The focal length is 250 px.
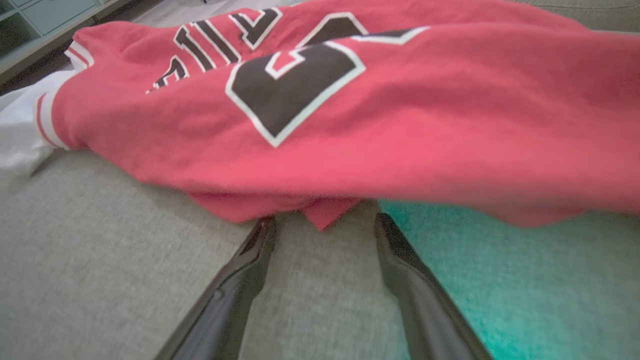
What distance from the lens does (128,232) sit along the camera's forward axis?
11.8 cm

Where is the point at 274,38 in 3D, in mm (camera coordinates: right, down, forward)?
(-28, -98, 147)

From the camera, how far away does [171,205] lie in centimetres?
12.0

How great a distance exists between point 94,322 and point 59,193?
0.101 m

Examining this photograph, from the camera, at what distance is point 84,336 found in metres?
0.093

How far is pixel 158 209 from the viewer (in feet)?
0.399

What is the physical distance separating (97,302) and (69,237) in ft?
0.162

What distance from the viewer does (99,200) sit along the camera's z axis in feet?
0.442

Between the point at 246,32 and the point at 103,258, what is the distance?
0.148 meters

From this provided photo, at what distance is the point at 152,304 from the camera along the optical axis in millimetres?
96

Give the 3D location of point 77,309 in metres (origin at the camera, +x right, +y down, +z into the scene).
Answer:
(-0.103, 0.047, 0.100)

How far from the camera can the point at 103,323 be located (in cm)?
9.5

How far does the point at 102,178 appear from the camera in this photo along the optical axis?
145 millimetres

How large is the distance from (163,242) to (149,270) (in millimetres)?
13

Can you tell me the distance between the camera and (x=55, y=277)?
11.1cm

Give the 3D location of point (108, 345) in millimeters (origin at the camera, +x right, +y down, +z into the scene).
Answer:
(-81, 55, 90)
